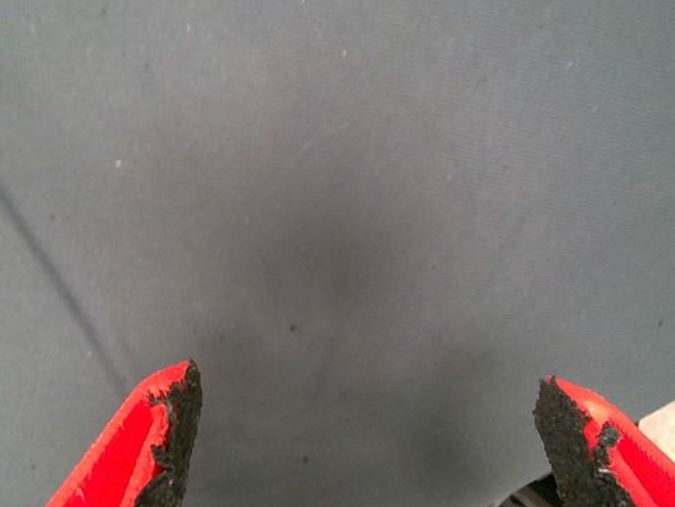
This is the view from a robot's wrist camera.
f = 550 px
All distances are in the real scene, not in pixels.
(1) Straight-line distance, point (372, 334) to point (86, 91)?
Solution: 3.6 inches.
(2) is point (86, 91) nearer to camera compared to point (372, 334)
Return a boolean.
Solution: True
(3) What's the camera depth reading for point (110, 339)?
Solution: 5.2 inches.
(4) How much is the distance from point (540, 221) to point (110, 339)?
Solution: 4.6 inches.
(5) How far does point (39, 502) lie from the point of view of this shot?
Solution: 5.4 inches.
